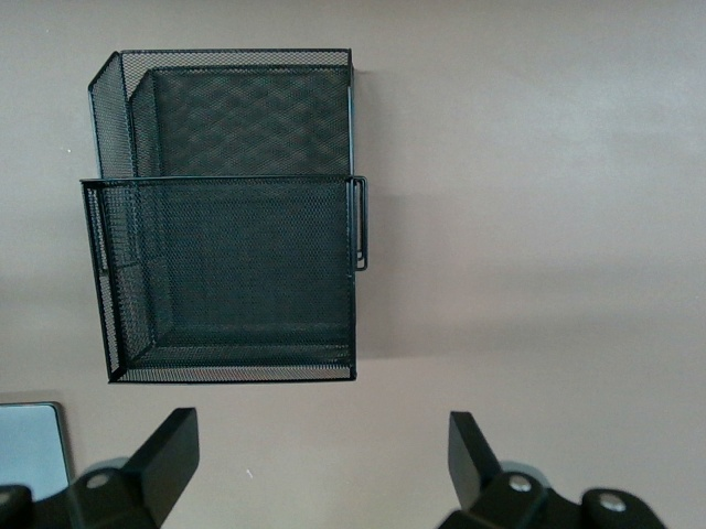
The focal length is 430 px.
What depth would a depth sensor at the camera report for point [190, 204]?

531 mm

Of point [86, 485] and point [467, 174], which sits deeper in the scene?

Point [467, 174]

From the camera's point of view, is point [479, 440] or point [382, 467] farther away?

Point [382, 467]

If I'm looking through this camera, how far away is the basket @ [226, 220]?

535 mm

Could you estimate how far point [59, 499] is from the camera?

105 mm

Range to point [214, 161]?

529 mm

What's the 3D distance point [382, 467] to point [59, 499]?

565 mm

